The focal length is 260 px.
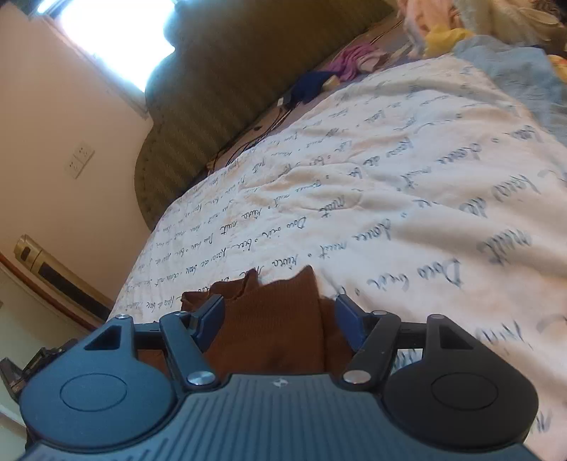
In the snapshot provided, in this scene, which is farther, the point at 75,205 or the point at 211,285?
the point at 75,205

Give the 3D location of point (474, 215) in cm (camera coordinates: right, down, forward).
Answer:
(14.3, -1.5, 15.5)

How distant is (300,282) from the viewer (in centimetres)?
26.4

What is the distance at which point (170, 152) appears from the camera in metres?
1.13

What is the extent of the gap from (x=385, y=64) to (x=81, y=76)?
1361 millimetres

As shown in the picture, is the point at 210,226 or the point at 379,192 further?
the point at 210,226

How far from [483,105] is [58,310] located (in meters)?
1.81

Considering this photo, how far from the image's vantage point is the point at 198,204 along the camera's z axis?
67.1 centimetres

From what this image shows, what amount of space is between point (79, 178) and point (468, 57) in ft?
4.82

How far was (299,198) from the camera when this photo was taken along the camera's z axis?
39.0 centimetres

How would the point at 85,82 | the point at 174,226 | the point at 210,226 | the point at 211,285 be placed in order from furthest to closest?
1. the point at 85,82
2. the point at 174,226
3. the point at 210,226
4. the point at 211,285

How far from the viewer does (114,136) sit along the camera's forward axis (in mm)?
1031

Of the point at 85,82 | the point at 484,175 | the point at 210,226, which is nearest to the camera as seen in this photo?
the point at 484,175

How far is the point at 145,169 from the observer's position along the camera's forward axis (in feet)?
3.64

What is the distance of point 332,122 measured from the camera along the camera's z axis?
457 millimetres

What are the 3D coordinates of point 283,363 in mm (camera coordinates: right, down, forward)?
(4, 109, 211)

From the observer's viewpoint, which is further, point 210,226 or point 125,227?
point 125,227

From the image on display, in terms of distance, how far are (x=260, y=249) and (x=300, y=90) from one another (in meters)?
0.79

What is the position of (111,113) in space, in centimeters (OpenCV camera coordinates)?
(-80.7, -59.5, 99.2)

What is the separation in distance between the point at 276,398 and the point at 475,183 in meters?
0.22

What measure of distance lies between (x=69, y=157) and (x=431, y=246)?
143.2cm

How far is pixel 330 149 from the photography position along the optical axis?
0.41 m

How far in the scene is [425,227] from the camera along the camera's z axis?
0.638 feet
